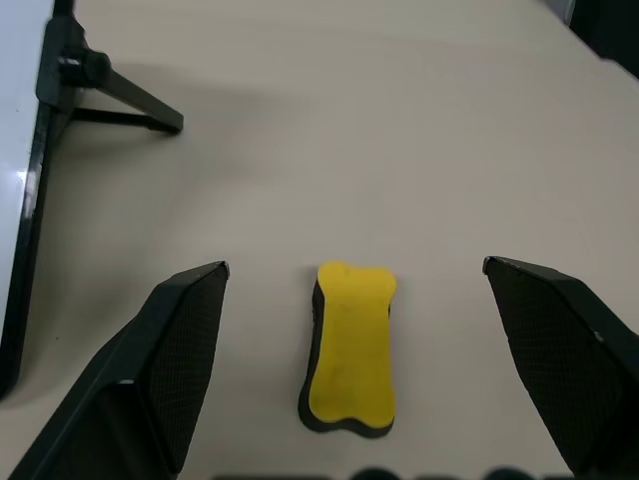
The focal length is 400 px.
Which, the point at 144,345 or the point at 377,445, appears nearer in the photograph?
the point at 144,345

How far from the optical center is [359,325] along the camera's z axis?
168 millimetres

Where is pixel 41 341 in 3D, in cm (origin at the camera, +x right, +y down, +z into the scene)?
(-10.6, 4.0, 15.2)

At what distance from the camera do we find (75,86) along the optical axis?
0.148 meters

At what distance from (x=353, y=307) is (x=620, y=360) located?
4.60 inches

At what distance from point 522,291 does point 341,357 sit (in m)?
0.088

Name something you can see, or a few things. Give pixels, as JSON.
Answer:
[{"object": "beige table", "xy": [419, 131]}]

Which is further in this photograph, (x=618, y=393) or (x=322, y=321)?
(x=322, y=321)

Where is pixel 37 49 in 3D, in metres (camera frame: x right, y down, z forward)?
(-0.101, -0.069, 0.142)

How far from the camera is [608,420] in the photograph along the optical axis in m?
0.061

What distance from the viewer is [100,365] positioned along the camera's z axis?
60 mm

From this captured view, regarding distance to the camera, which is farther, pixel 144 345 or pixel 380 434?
pixel 380 434

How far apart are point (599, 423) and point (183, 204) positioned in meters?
0.187

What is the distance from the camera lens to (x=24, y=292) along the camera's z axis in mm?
139

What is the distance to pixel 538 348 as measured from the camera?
3.11 inches

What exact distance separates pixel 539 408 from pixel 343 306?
99 mm

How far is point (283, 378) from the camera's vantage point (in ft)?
0.541

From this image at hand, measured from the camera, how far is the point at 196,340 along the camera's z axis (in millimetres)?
79
